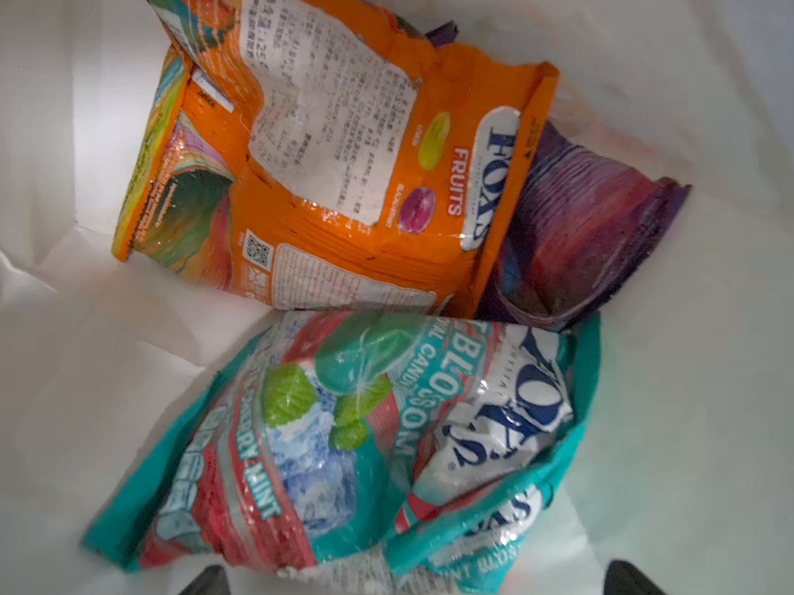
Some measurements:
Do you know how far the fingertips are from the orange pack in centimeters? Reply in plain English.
Distance from the fingertips to the orange pack: 13.2 cm.
